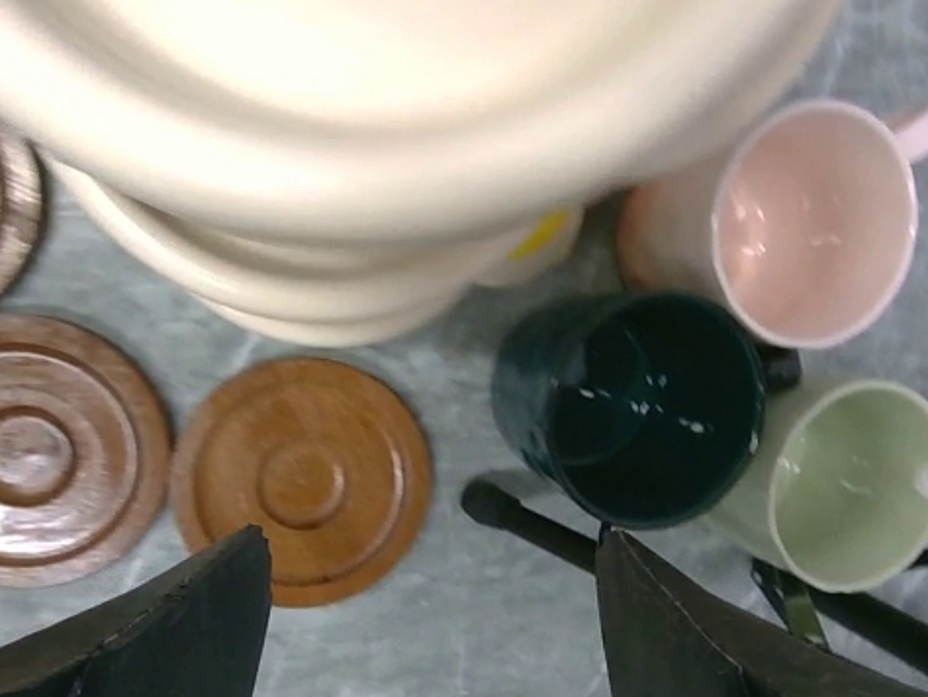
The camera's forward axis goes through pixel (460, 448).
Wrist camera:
camera frame is x right, y up, z backward. where is the dark green mug, in inches?
Answer: (3.1, 0.9, -14.1)
